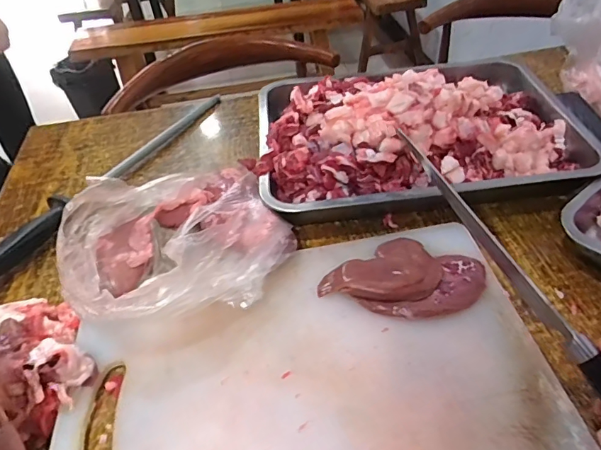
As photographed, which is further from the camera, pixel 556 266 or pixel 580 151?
pixel 580 151

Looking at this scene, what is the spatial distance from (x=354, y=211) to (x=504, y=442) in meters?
0.276

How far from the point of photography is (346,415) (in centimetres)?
35.0

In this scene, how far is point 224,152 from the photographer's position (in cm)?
64.3

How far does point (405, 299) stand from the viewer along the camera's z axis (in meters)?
0.410

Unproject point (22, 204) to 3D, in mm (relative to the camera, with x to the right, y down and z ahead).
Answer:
(-341, -26, 596)

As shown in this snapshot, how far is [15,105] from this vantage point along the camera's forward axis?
56.96 inches

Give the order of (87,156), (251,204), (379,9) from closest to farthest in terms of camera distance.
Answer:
(251,204)
(87,156)
(379,9)

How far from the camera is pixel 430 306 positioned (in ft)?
1.332

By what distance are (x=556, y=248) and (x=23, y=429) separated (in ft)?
1.652

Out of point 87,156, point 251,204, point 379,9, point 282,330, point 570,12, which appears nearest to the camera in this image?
point 282,330

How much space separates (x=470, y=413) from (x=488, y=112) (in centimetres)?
35.7

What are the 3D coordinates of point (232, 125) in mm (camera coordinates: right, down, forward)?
(-98, -145, 680)

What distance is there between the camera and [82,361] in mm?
392

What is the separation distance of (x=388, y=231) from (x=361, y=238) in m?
0.033

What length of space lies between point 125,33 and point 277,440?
2.044 m

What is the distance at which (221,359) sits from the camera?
15.63 inches

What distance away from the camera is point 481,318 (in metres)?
0.399

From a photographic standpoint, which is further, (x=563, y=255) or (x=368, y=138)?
(x=368, y=138)

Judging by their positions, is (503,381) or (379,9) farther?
(379,9)

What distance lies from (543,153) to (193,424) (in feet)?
1.479

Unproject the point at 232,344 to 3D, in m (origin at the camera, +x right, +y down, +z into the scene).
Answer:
(-0.058, 0.104, 0.407)

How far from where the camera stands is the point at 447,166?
50.1cm
